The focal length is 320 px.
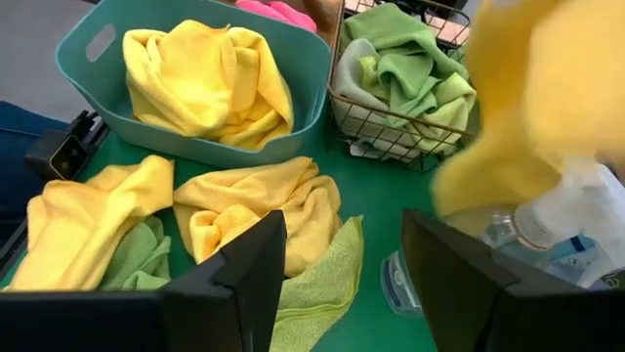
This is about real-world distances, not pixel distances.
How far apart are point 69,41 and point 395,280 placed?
0.43 metres

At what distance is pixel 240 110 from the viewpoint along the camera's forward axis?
393mm

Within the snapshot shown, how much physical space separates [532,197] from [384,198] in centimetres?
23.6

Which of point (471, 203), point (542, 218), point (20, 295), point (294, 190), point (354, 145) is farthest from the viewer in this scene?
point (354, 145)

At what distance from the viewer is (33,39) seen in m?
1.52

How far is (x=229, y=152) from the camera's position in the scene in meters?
0.36

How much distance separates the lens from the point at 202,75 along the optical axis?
36.1 cm

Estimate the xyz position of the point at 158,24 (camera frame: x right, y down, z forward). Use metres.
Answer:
(-0.211, -0.208, 0.439)

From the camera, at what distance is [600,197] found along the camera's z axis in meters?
0.18

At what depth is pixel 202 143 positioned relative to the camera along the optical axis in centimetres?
35.5

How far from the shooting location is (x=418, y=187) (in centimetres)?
47.7

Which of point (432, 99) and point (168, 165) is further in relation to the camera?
point (432, 99)

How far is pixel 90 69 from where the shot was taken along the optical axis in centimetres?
36.3

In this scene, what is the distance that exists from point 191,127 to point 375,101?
0.718 feet

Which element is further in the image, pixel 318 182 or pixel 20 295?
pixel 318 182

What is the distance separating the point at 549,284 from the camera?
0.194 feet

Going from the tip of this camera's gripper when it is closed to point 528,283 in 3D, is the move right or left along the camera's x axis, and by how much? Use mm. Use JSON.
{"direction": "right", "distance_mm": 31}

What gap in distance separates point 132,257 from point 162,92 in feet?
0.55

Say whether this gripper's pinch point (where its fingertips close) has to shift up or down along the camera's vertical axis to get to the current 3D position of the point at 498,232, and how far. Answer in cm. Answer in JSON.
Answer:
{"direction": "down", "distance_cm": 2.5}

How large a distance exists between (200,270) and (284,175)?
0.996ft

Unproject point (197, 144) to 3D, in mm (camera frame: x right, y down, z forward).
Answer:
(-128, -34, 361)

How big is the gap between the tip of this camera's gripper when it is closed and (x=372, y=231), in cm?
32.7

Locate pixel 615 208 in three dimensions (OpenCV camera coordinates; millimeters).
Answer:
(171, 19, 176)

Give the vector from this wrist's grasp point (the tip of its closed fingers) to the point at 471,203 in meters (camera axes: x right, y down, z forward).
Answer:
(0.122, 0.006, 0.151)

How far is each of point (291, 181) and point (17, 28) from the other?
6.420 feet

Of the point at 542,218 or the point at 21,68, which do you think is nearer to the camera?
the point at 542,218

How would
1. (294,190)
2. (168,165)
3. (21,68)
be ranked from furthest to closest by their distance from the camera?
(21,68)
(294,190)
(168,165)
